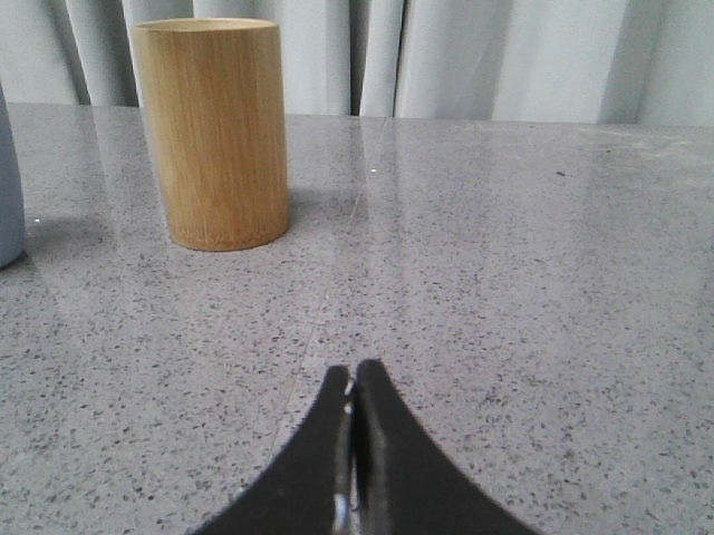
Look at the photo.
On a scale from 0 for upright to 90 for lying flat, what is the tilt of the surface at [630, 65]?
around 1 deg
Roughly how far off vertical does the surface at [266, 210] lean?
around 0 deg
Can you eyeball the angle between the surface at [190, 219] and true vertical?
around 3 deg
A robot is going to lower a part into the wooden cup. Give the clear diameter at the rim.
around 75 millimeters
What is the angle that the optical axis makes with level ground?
around 28 deg
